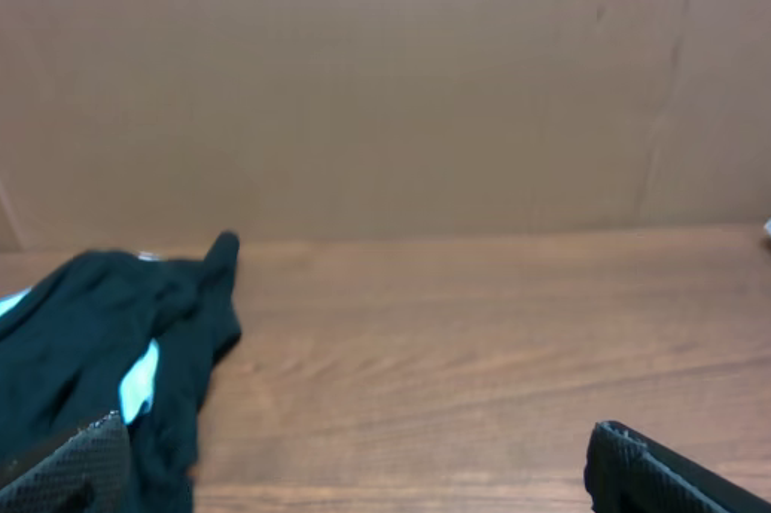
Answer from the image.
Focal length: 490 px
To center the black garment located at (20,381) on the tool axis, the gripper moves 23.2 cm to the left and 14.1 cm down.
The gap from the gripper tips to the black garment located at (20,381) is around 33.1 cm.
